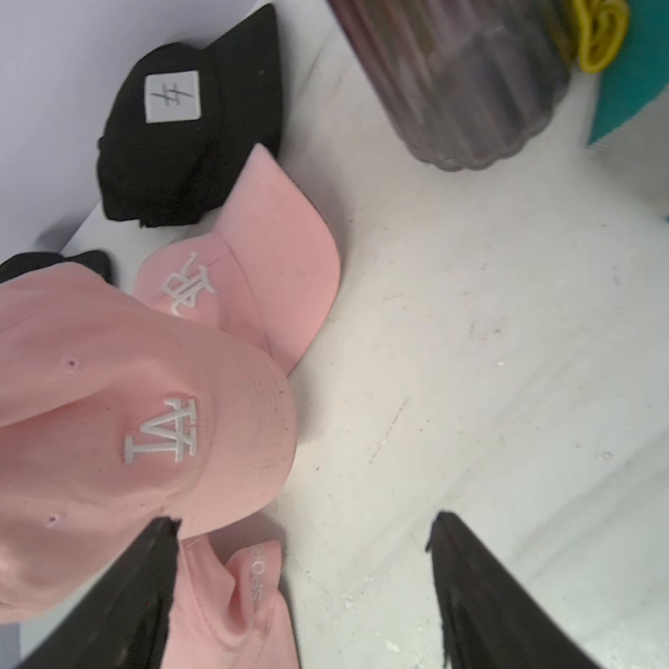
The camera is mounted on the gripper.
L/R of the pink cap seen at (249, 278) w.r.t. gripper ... left
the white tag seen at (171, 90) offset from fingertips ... left 5 in, up 4 in, forward 14 in
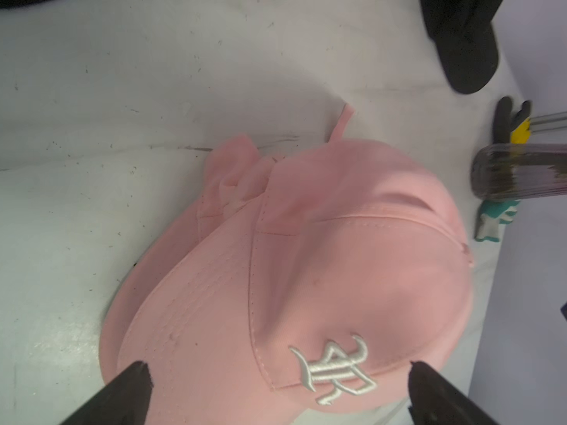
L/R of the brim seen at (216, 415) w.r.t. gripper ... left
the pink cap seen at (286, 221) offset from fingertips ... right 0 in, up 1 in, forward 3 in
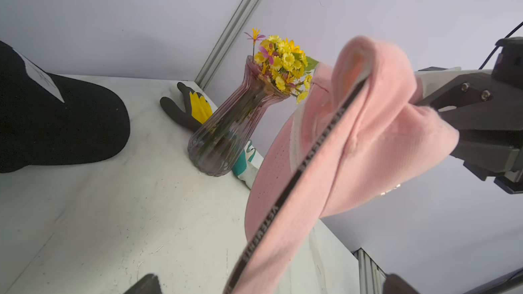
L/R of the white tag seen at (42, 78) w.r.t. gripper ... left
